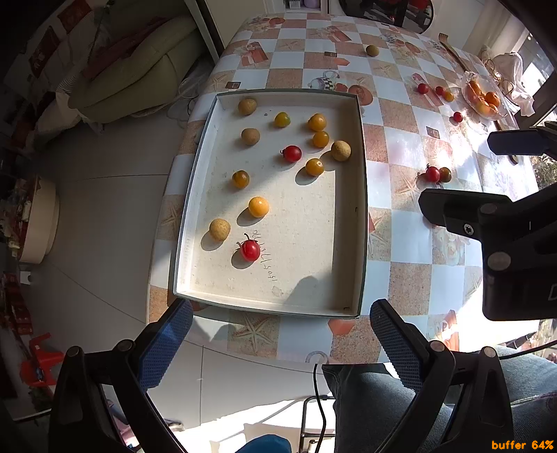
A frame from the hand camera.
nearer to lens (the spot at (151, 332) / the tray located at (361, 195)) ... the spot at (151, 332)
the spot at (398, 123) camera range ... 10 inches
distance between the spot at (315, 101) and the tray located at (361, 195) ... 6 inches
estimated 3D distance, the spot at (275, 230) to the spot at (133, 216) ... 41 inches
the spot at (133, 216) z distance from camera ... 37 inches
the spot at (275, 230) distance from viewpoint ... 10 inches
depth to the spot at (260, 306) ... 9 inches
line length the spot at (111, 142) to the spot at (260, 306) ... 65 inches
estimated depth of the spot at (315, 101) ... 11 inches
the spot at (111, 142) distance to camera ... 42 inches
